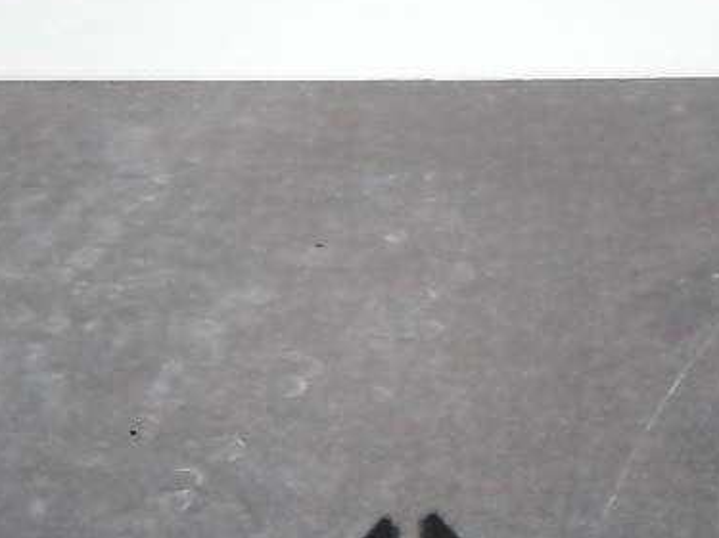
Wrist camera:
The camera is 212 mm above the tabletop.
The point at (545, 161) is 0 mm above the tabletop.
